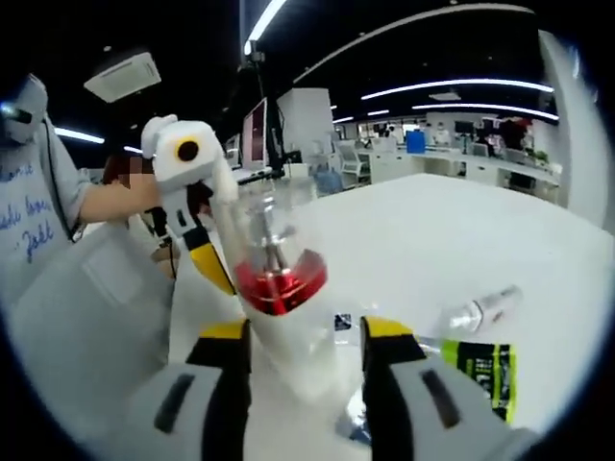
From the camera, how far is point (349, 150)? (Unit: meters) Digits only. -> 3.274
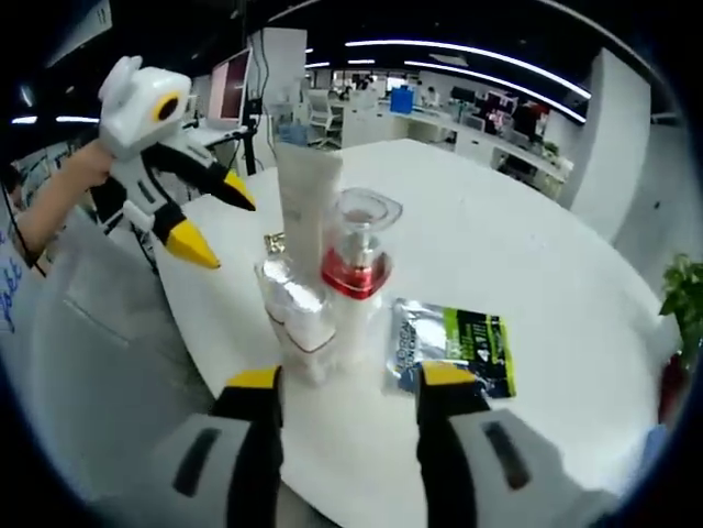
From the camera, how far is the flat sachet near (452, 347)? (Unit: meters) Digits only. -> 0.226
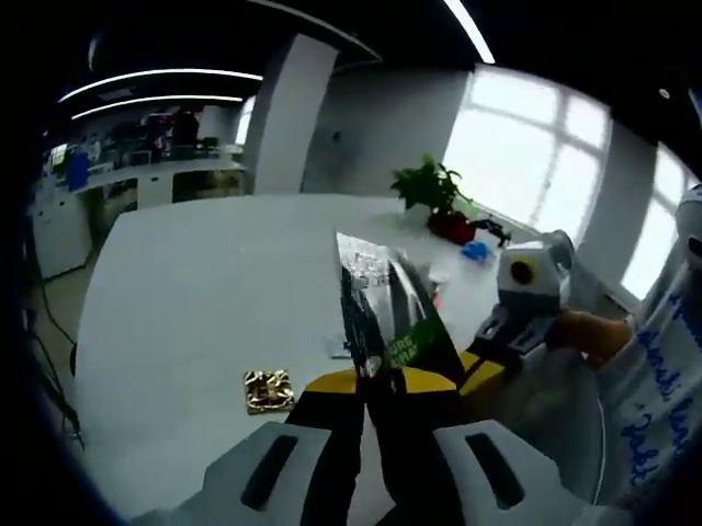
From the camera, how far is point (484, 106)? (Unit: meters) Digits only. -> 1.775
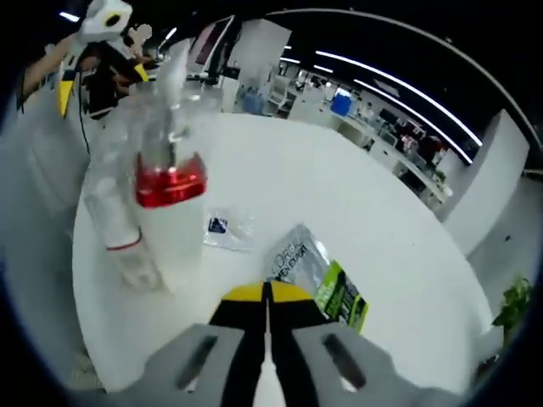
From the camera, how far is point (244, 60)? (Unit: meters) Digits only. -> 3.023
